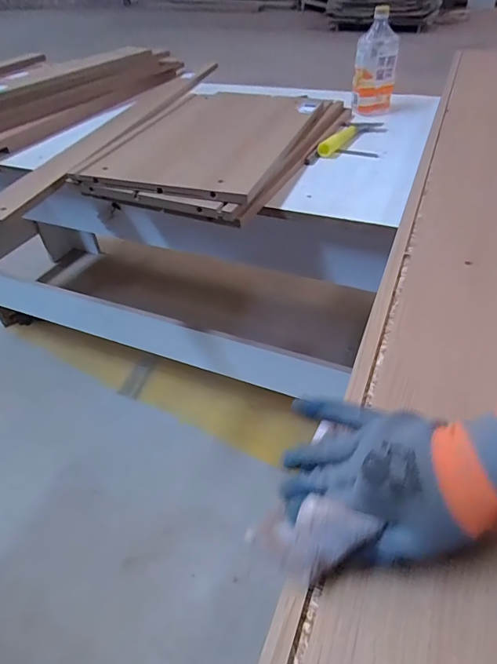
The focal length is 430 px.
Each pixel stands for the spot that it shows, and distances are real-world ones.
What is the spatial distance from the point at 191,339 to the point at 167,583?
583 mm

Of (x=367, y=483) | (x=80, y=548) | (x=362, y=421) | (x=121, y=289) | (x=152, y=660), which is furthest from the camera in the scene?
(x=121, y=289)

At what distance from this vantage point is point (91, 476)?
121.6 cm

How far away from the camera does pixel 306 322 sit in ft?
5.520

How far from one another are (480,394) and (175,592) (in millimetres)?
839

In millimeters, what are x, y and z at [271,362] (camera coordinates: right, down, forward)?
(59, 77, 1114)

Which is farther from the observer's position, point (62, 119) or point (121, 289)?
point (121, 289)

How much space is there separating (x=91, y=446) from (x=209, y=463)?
0.386 m

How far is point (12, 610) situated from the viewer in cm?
96.5

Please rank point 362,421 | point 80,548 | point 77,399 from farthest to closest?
point 77,399, point 80,548, point 362,421

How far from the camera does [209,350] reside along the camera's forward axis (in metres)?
1.180

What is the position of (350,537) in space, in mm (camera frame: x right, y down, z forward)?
(67, 135, 286)

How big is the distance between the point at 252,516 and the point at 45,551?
1.694ft

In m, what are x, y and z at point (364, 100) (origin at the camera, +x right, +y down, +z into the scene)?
(0.284, -0.565, 1.061)

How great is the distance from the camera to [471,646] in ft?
0.938

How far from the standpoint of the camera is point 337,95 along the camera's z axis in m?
1.114

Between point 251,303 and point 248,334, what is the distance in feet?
0.421

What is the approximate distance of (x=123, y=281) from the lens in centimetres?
191.9

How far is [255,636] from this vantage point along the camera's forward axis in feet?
2.955

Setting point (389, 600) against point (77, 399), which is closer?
point (389, 600)

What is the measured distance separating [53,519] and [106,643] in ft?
1.172

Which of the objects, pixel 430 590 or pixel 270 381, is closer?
pixel 430 590

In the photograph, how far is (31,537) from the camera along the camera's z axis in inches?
43.76
